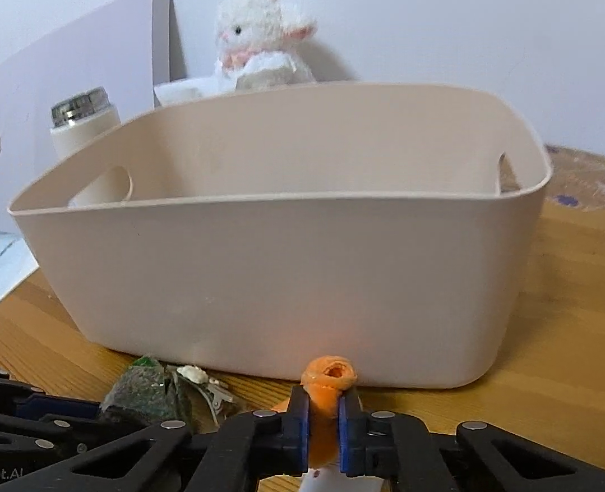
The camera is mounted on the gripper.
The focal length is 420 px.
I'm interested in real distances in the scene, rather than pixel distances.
d(the point at (395,108), the point at (100,215)) ... 8.7 inches
the point at (309,405) ↔ the point at (354,72) distance ... 21.4 inches
farther target (the point at (100,215), the point at (564,363)) ... the point at (564,363)
camera range to the point at (354,72) ... 22.2 inches
estimated depth of the point at (309,405) ... 4.4 inches
farthest of the point at (21,298) and the point at (168,209) ... the point at (21,298)
measured depth of the point at (395,108) ... 11.7 inches
